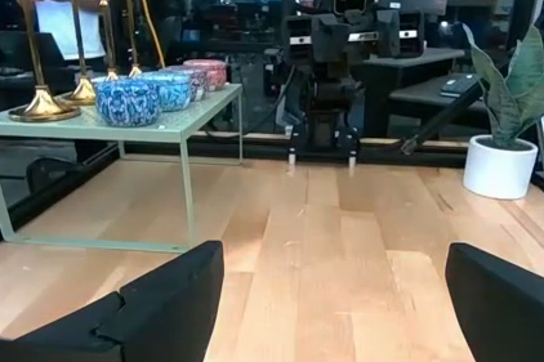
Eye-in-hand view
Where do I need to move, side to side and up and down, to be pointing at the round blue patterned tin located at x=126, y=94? Left 17.5 centimeters, then up 0.2 centimeters.
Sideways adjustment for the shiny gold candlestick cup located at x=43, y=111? Left 26.9 centimeters.
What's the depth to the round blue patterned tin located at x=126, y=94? Roughly 40.4 centimeters.
